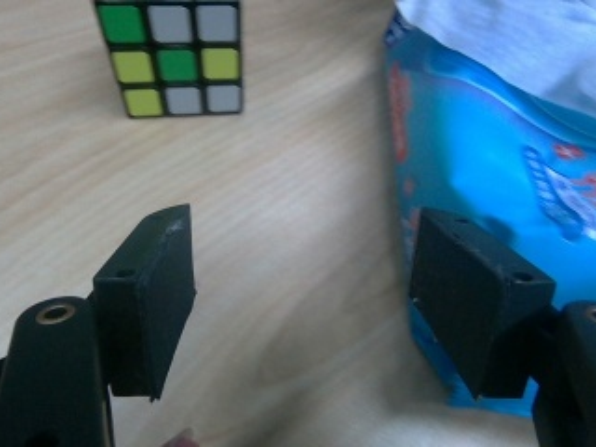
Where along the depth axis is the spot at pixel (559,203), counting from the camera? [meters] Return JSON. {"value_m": 0.112}
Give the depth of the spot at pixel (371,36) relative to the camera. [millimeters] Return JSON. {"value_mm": 252}
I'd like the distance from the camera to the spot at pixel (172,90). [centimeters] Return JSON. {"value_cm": 17.9}
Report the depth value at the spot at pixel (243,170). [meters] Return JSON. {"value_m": 0.178}
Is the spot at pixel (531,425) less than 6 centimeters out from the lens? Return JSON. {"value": false}
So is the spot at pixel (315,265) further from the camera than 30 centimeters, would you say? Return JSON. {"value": false}
